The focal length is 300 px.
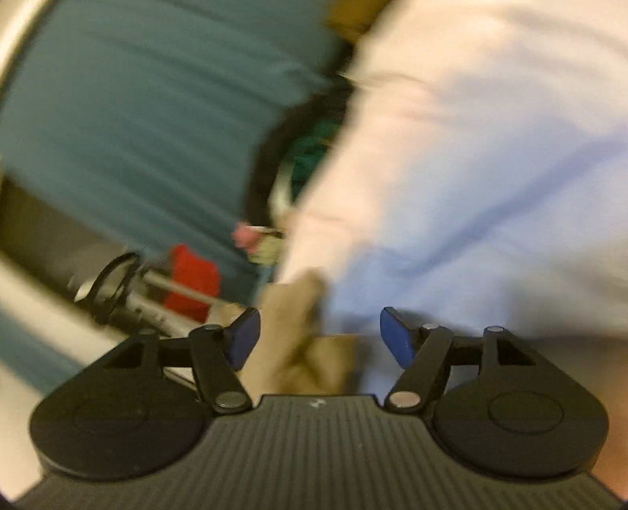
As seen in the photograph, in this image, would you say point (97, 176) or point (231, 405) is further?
point (97, 176)

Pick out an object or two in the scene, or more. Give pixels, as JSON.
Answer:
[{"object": "shirt", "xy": [294, 335]}]

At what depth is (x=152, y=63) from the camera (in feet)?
3.609

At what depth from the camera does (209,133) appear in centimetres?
123.4

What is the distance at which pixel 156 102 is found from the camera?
1.157 meters

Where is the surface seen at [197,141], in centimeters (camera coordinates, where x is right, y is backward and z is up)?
(-54.5, -123.3, 52.4)

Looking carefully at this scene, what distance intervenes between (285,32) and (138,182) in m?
1.033

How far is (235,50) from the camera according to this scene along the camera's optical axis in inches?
45.16

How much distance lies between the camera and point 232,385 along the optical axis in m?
0.061

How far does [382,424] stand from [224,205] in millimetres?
1362

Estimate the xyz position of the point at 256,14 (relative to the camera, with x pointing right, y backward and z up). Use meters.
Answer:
(-0.297, -1.106, 1.203)

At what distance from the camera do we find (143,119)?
3.831 ft

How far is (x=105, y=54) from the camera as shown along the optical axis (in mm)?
1028

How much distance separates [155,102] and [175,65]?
212 millimetres

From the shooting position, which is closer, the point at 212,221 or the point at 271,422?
the point at 271,422

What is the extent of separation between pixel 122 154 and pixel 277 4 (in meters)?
1.095

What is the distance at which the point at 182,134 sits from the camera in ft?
3.987
